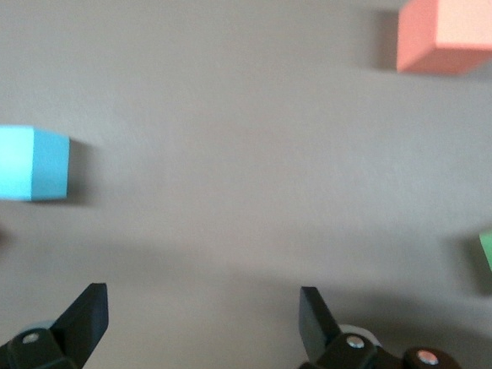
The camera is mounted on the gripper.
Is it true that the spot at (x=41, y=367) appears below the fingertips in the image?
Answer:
Yes.
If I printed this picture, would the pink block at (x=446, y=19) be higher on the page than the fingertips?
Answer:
Yes.
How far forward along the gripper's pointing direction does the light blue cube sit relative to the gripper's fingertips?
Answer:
Looks like 11.1 centimeters.
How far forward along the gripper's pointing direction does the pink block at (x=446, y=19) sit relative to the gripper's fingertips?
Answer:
Looks like 10.6 centimeters.
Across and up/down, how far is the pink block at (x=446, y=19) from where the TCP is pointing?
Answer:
Go 18.3 centimeters to the right and 17.8 centimeters up.
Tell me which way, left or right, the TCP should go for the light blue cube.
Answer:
Hmm, left.
